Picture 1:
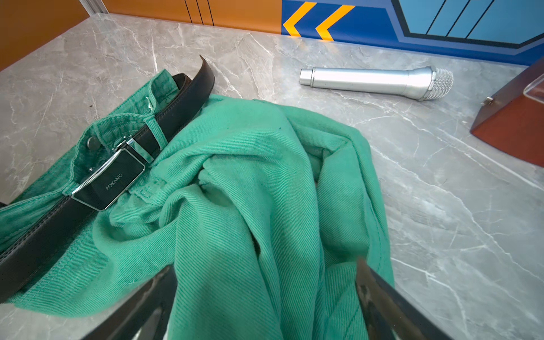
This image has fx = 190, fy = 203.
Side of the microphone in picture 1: right.
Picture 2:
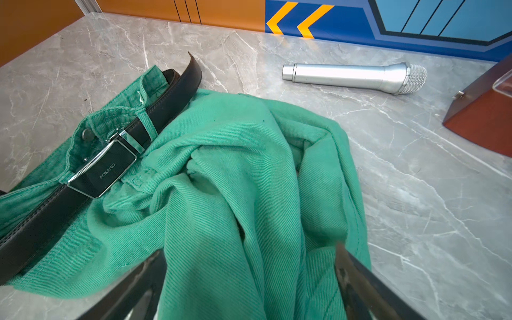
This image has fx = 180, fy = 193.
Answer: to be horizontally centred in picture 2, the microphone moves left.
